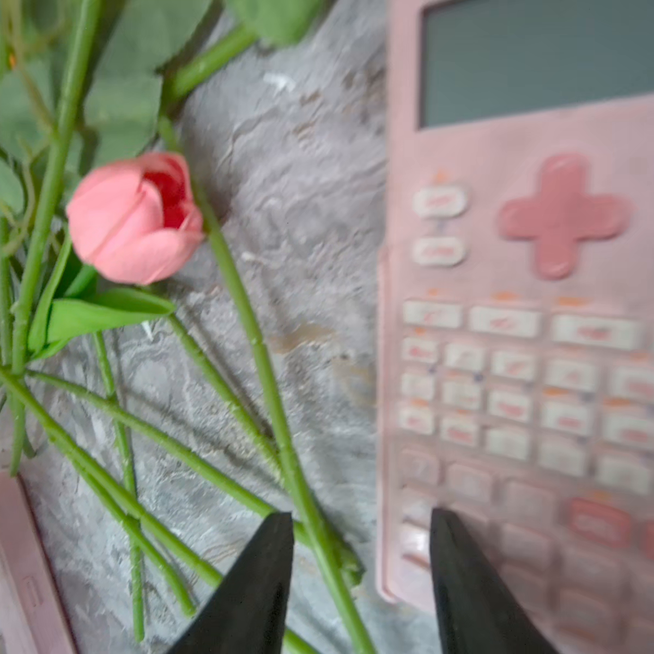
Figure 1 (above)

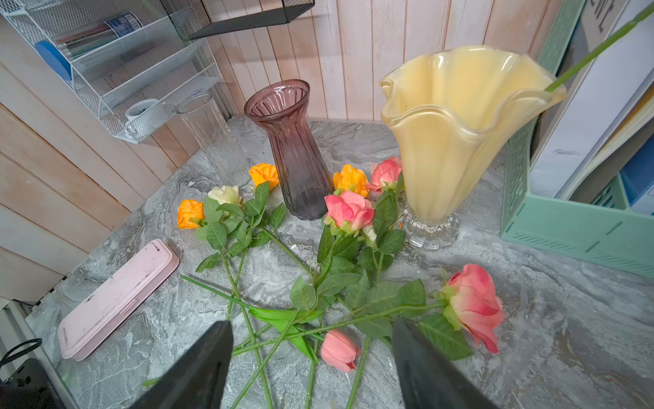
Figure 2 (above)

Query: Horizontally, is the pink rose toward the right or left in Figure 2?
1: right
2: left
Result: 1
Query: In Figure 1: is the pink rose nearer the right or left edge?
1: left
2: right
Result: 1
